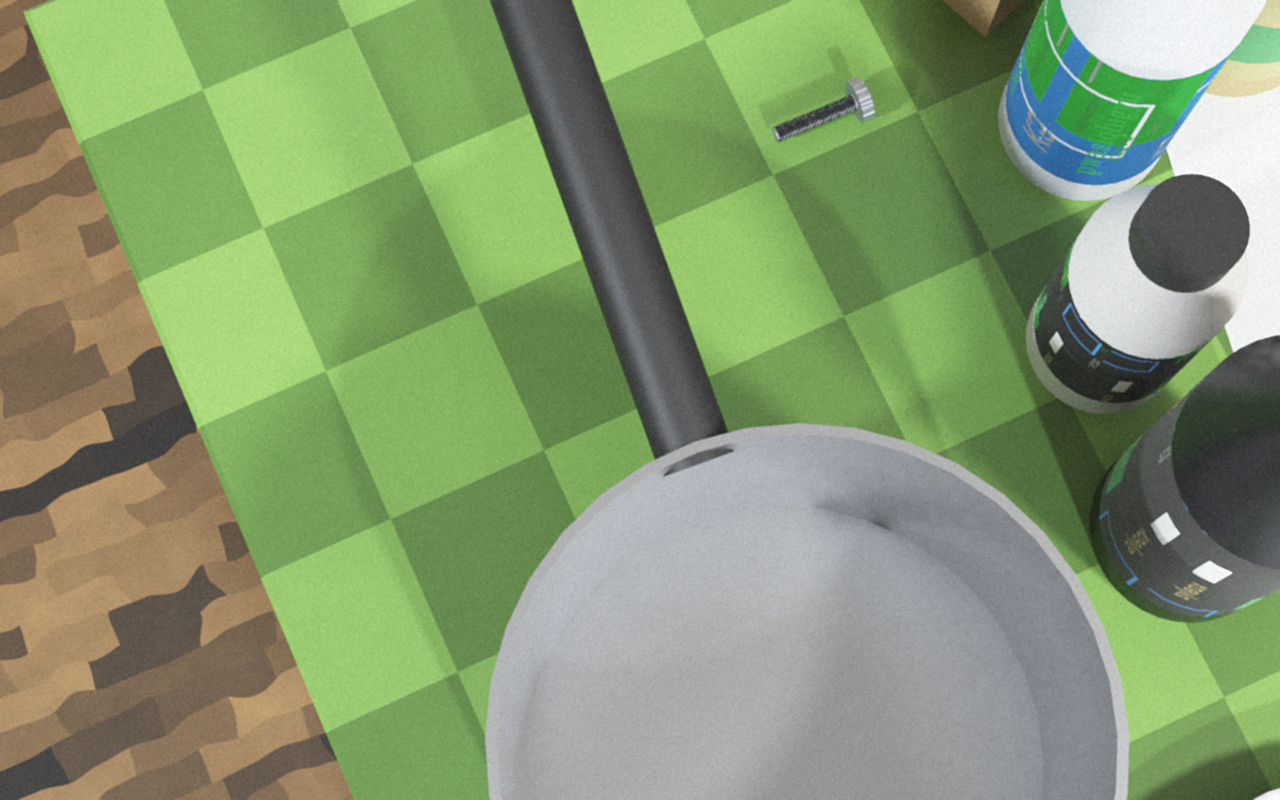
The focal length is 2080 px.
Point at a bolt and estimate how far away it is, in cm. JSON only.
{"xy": [830, 112], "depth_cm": 68.1}
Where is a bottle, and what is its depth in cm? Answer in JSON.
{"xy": [1140, 293], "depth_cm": 57.6}
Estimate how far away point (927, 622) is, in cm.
64.7
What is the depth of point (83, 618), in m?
1.49
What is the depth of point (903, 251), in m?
0.68
